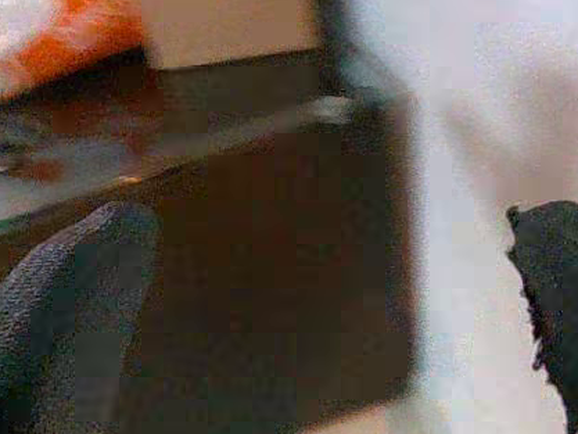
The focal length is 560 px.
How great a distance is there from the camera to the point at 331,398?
833mm

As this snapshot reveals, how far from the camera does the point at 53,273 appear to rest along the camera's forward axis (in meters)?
0.07

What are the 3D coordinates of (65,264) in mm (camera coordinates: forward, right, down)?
(73, -29, 6)

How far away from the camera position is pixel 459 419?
760mm

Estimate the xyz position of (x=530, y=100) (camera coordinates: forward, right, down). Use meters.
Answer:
(0.329, 0.145, -0.070)

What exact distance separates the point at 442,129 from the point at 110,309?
1.378 ft

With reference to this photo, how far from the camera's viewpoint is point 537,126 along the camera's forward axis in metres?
0.33

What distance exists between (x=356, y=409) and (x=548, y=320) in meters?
0.83

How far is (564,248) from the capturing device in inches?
3.39

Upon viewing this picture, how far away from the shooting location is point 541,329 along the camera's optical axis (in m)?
0.10

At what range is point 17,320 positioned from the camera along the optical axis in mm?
64

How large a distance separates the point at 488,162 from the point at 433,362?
0.44m

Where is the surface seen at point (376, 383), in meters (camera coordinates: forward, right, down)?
(0.836, 0.128, 0.241)

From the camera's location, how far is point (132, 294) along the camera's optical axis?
0.09 meters

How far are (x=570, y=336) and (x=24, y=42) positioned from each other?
2.064ft

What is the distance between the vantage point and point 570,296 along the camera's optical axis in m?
0.09

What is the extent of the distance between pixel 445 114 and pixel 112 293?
1.330ft

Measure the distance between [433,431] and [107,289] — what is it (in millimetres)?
873
